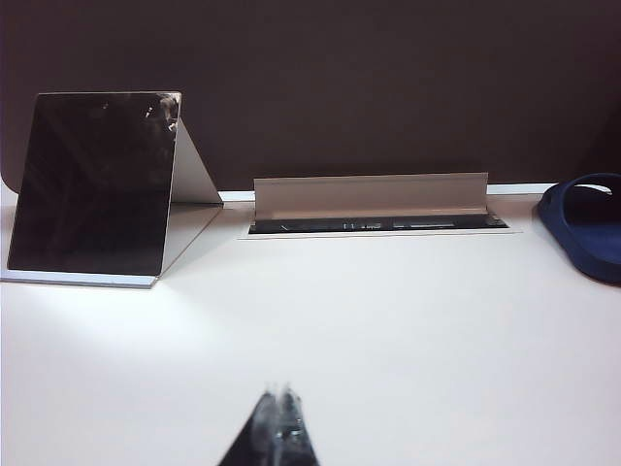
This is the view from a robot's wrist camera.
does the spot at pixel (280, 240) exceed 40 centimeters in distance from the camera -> Yes
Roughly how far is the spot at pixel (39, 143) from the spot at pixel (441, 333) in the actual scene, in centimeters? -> About 53.0 centimeters
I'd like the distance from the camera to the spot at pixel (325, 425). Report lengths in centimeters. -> About 31.3 centimeters
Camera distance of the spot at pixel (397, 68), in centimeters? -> About 64.3 centimeters
